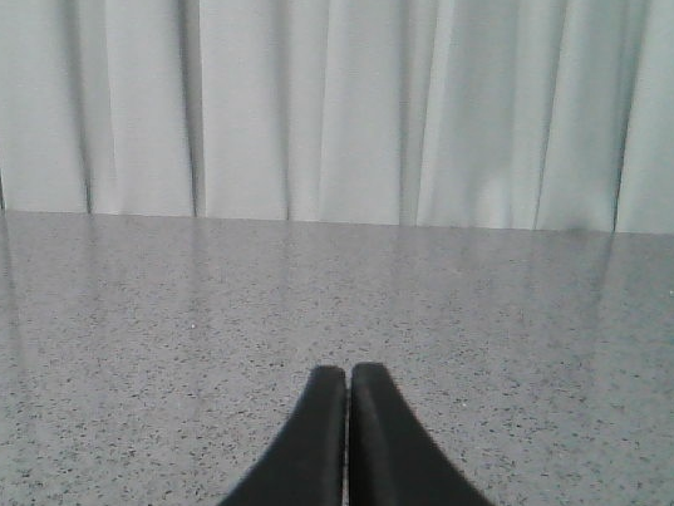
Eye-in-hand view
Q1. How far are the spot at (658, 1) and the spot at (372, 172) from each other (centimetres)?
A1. 35.3cm

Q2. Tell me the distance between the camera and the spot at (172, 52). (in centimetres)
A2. 69.6cm

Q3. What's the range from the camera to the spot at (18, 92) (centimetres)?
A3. 71.2cm

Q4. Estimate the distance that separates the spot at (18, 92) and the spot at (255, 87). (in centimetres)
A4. 27.7cm

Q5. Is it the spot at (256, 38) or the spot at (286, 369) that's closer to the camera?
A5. The spot at (286, 369)

